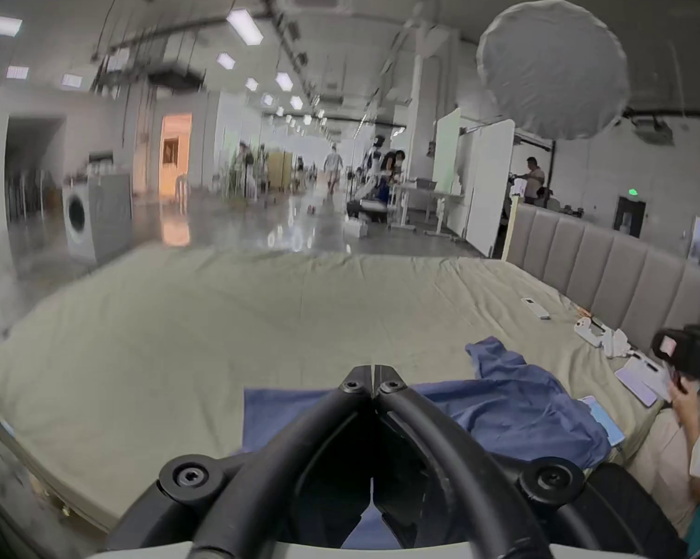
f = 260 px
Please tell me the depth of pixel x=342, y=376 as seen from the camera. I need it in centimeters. 43
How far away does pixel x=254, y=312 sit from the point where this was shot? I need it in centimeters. 54
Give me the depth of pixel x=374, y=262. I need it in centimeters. 86
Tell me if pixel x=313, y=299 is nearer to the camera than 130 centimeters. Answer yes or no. yes
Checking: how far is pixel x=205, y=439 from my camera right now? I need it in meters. 0.28
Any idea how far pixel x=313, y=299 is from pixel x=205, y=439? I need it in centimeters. 40
